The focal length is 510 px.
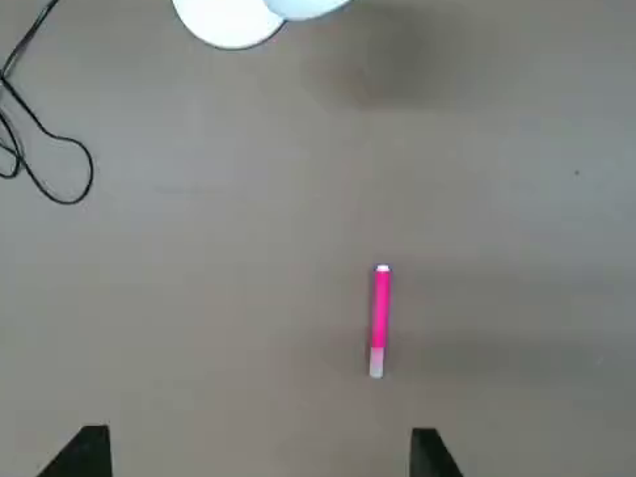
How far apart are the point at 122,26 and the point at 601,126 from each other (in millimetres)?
555

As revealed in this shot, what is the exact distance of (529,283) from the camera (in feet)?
1.978

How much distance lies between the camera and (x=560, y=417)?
61.1 centimetres

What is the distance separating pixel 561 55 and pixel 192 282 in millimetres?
492

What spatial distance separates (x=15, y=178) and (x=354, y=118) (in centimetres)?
40.4

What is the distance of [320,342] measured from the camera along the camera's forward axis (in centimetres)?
60.0

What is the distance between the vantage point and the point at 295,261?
596mm

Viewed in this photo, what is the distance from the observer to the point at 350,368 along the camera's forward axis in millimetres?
602

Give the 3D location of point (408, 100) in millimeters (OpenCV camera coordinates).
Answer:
(101, -156, 592)

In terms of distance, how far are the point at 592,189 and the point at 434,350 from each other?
0.845ft

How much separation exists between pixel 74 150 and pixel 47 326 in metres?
0.215

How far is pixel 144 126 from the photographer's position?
23.09 inches

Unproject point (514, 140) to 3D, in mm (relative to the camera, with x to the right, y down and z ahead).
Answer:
(222, -110, 596)

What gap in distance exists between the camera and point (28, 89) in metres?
0.582

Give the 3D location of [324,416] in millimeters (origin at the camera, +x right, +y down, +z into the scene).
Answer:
(8, 215, 604)

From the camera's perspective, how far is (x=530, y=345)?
1.988ft

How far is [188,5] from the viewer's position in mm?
575

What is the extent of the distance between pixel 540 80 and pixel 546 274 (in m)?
0.220
